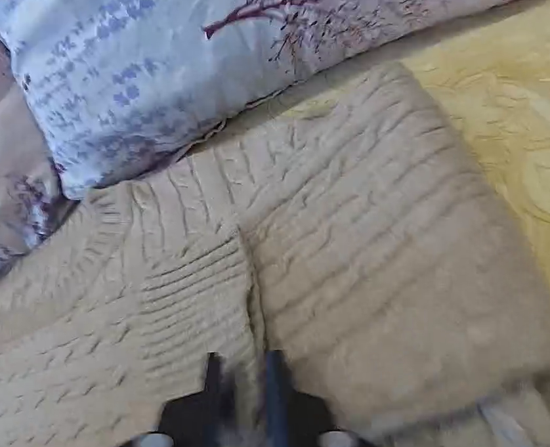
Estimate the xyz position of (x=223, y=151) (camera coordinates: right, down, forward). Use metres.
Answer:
(-0.028, -0.039, 0.217)

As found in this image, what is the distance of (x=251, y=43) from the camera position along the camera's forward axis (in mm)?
200

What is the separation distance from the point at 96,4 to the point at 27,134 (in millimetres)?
128

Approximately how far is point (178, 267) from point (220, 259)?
2.5cm

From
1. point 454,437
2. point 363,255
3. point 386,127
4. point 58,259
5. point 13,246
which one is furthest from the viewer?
point 13,246

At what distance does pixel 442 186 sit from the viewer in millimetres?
125

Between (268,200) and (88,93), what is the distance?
0.14m

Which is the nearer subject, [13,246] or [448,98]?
[448,98]

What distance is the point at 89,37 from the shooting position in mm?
201

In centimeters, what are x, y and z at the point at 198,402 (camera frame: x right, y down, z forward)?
(-1.9, 4.5, 9.5)

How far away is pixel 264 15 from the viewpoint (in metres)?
0.19

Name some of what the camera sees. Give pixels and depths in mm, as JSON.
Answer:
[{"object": "garment", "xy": [245, 256], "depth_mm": 154}]

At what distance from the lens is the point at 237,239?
0.16 m

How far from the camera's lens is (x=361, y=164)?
149mm

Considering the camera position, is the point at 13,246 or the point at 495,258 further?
the point at 13,246

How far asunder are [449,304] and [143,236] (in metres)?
0.16

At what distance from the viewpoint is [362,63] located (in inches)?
8.87

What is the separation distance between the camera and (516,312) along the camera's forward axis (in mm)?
91
